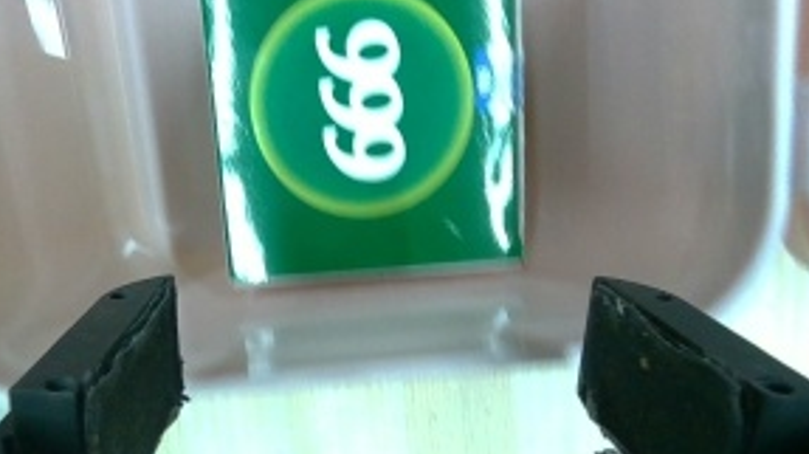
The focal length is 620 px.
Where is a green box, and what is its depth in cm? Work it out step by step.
Pixel: (362, 29)
Endpoints: (215, 112), (519, 96)
Apparent size = √((519 − 215)² + (112 − 96)²) = 304 px
Actual size ≈ 7.5 cm
Depth = focal length × actual size ÷ apparent size = 620 × 7.5 ÷ 304 = 15.3 cm
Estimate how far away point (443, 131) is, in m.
0.150
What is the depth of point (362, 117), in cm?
15.0
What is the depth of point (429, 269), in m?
0.157
